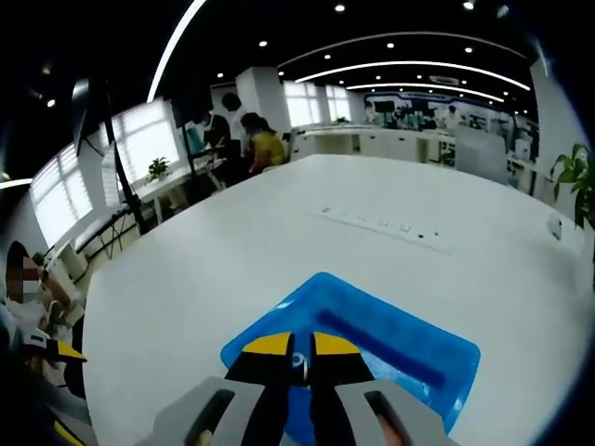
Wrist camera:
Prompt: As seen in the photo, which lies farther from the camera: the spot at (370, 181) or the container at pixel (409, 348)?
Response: spot at (370, 181)

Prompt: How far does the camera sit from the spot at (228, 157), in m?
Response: 2.031

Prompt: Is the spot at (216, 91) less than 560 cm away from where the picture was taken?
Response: Yes

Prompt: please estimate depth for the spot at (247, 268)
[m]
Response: 0.292

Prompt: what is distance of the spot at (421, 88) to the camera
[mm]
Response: 3312

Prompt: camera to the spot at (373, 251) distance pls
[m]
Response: 0.279

